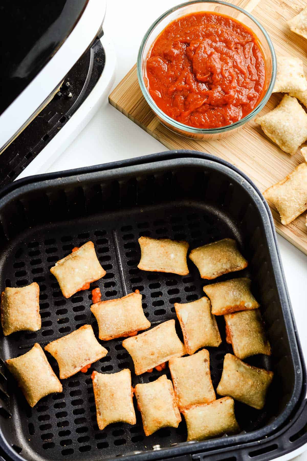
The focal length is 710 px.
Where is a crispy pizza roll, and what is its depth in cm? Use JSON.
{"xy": [34, 375], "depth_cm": 53.8}
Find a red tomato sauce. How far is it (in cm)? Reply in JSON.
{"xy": [206, 70], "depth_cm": 55.0}
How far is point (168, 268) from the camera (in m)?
0.563
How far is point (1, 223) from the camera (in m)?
0.541
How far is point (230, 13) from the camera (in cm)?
57.7
